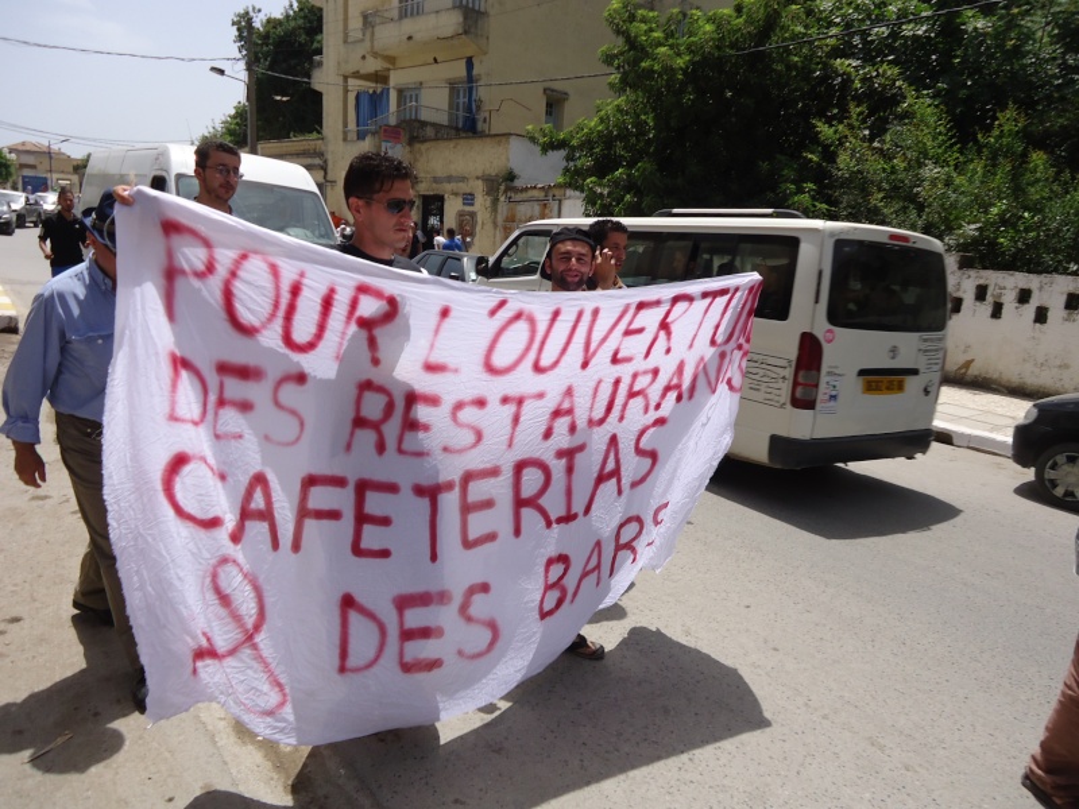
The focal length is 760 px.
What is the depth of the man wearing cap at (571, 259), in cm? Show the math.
Endpoints: (568, 226), (568, 291)
True size ≈ 31.9 cm
Apparent size = 291 - 226 = 65 px
Depth = focal length × true size / apparent size = 760 × 31.9 / 65 = 373.0 cm
